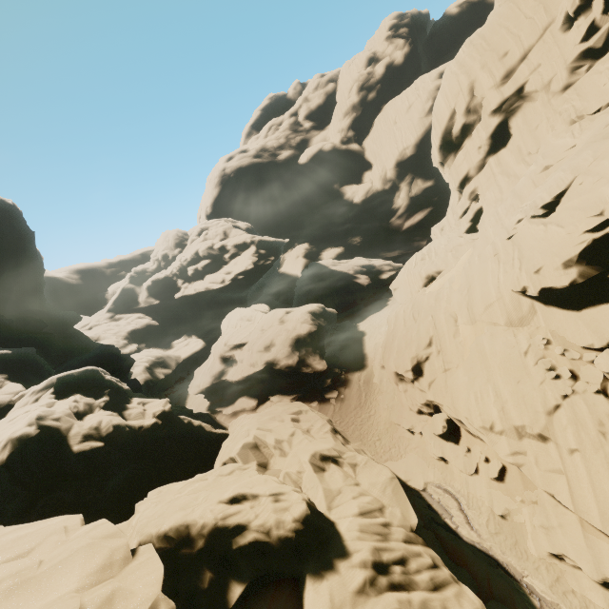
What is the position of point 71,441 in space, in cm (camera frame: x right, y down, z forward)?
(-982, 576, 1285)

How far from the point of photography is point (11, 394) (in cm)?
1725

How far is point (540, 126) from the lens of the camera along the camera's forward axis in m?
24.5

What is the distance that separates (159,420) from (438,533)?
1490cm

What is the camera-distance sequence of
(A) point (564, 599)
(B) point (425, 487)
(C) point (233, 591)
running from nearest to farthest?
(C) point (233, 591) → (A) point (564, 599) → (B) point (425, 487)

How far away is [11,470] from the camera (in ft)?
37.8

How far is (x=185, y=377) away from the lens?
1852 inches

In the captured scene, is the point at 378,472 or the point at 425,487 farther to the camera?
the point at 425,487

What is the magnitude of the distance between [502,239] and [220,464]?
872 inches

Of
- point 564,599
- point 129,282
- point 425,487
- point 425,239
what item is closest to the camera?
point 564,599

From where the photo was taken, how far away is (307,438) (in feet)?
52.2

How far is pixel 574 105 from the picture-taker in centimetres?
2072

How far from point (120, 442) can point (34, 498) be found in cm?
322

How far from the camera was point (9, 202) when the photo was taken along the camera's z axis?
126ft

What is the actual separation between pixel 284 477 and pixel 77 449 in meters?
8.61

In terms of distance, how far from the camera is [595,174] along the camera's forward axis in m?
13.9

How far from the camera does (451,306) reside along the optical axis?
21797 millimetres

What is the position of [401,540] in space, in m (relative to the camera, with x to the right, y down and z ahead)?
(3.40, 8.30, 10.73)

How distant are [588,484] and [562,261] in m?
9.04

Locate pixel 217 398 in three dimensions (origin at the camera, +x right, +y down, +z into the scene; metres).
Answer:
(-9.21, 9.92, 32.22)

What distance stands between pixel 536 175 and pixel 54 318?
47779 millimetres

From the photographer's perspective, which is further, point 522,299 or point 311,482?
point 522,299

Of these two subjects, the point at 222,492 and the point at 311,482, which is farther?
the point at 311,482
